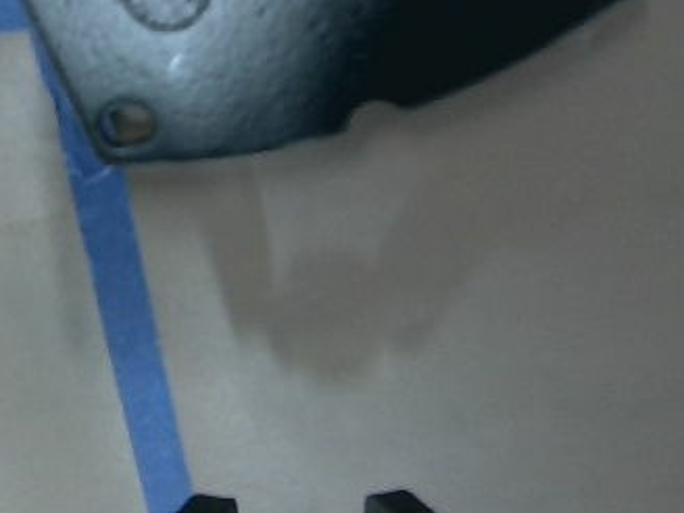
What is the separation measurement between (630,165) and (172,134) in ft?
0.24

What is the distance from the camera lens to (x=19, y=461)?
0.580ft

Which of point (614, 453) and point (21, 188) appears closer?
point (21, 188)

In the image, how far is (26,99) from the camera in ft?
0.48

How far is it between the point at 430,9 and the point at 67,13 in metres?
0.05

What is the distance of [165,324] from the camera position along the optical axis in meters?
0.17

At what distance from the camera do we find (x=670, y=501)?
7.33 inches

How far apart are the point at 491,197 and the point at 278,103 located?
0.04 meters

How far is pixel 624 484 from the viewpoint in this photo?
184mm

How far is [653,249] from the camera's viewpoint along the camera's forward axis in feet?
0.54

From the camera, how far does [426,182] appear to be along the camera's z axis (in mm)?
157

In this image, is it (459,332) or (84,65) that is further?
(459,332)

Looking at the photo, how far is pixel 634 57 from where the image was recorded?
150mm

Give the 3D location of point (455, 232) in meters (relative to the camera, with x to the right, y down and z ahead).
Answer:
(0.018, -0.004, 0.161)

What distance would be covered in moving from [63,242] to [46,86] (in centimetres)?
2.7

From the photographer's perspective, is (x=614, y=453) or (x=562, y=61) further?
(x=614, y=453)

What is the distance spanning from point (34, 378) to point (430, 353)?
70mm

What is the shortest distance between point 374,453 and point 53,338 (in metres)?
0.06

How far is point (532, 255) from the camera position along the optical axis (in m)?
0.16

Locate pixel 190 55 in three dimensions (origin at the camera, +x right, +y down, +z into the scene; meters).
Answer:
(-0.022, -0.029, 0.137)

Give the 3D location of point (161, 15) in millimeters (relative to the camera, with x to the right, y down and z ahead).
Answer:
(-26, -34, 134)
